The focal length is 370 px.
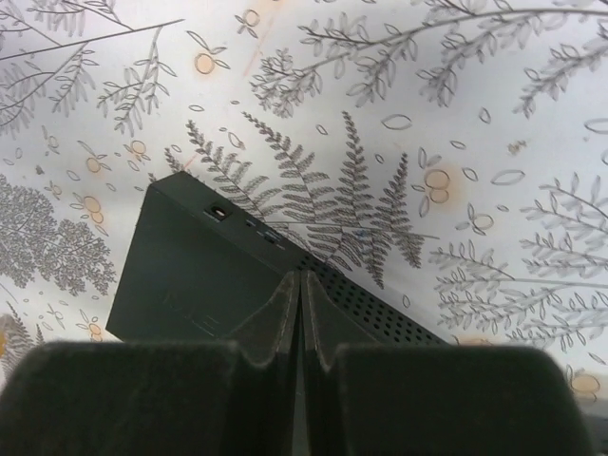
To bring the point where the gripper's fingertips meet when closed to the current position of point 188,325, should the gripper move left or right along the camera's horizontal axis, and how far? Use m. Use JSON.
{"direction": "left", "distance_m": 0.055}

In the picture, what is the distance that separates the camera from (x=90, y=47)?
0.169 m

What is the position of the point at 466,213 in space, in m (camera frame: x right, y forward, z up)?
(0.063, 0.145, 0.007)

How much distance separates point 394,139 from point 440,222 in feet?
0.125

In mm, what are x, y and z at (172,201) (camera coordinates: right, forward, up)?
(-55, 156, 13)

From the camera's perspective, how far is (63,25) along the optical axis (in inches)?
6.65

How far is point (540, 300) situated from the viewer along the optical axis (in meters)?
0.149

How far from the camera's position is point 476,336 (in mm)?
164

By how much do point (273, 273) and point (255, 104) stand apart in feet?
0.231

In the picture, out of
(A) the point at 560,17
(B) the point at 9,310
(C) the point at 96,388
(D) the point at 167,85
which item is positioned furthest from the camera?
(B) the point at 9,310

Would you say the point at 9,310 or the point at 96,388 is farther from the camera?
the point at 9,310

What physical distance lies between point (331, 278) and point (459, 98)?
87mm

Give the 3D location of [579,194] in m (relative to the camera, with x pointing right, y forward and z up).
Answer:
(0.097, 0.130, 0.013)

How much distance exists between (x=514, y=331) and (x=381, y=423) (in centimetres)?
14.8

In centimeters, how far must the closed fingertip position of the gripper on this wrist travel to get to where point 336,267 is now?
2.9

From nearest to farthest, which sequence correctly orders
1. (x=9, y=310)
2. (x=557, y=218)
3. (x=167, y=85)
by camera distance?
(x=557, y=218)
(x=167, y=85)
(x=9, y=310)

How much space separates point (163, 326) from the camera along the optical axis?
18.9cm

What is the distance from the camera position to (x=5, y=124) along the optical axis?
0.204 metres

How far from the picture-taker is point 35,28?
17.4 cm

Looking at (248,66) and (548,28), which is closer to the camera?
(548,28)

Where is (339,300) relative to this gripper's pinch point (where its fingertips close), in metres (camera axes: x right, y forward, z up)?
(0.016, 0.007, -0.009)

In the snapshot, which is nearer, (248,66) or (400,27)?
(400,27)

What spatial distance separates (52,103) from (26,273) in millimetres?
129

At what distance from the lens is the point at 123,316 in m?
0.196

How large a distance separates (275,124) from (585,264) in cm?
13.2

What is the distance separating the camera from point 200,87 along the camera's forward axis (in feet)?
0.523

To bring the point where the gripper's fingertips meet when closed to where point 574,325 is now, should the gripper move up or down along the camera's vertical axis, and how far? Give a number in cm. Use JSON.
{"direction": "down", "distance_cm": 1.8}
